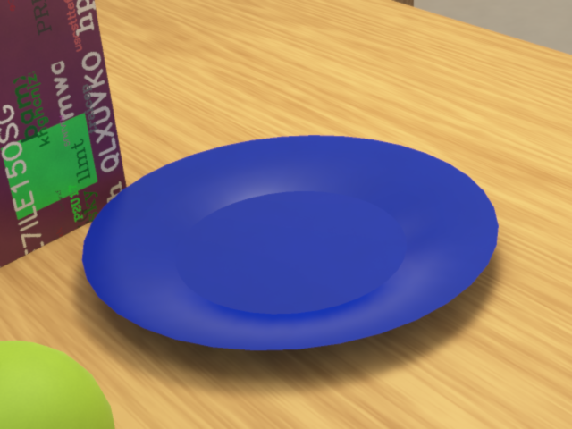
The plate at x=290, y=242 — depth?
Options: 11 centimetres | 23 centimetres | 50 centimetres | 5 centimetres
50 centimetres
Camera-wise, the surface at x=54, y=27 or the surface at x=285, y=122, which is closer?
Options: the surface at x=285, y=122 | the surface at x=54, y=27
the surface at x=54, y=27
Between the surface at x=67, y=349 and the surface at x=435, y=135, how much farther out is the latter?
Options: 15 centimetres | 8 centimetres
15 centimetres
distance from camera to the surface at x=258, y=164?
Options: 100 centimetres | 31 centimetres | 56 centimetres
56 centimetres
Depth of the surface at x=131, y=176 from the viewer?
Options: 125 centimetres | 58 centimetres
58 centimetres
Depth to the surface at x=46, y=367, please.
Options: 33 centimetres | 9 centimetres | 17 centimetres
33 centimetres
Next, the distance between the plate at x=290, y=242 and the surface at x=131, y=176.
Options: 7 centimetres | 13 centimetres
13 centimetres
